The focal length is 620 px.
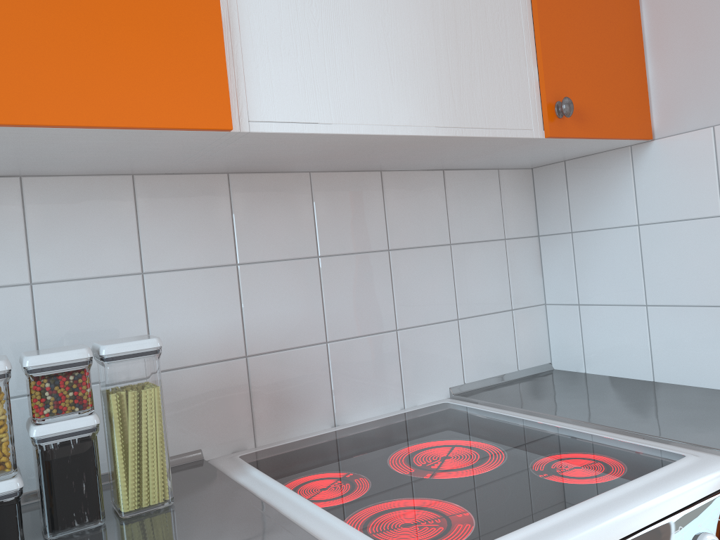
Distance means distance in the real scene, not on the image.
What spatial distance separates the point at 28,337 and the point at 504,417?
91cm

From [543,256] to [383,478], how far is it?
0.92 m

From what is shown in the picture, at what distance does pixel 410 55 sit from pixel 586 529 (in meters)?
0.77

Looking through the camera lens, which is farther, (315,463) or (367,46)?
(315,463)

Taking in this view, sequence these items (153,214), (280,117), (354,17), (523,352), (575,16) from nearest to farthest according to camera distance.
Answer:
(280,117) → (354,17) → (153,214) → (575,16) → (523,352)

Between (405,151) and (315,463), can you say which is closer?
(315,463)

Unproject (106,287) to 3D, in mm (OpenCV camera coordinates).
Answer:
(-424, 44, 1124)

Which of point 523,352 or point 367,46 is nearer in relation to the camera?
point 367,46

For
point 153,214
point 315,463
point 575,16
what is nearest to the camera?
point 315,463

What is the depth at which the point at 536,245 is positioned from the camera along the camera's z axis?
1692 mm

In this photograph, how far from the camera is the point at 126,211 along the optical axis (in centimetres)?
115

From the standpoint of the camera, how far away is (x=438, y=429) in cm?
123

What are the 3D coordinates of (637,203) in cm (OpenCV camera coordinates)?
(68, -14, 144)

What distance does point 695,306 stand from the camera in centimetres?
134

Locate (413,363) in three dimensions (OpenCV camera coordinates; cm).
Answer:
(17, 24, 146)

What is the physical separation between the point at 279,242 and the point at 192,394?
0.35 meters

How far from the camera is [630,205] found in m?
1.45

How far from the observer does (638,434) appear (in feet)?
3.56

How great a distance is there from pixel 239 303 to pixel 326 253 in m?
0.23

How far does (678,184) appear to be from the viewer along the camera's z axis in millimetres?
1349

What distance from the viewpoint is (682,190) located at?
1344 mm

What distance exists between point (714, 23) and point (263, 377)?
3.82 feet

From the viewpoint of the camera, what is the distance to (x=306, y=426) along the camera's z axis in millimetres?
1315
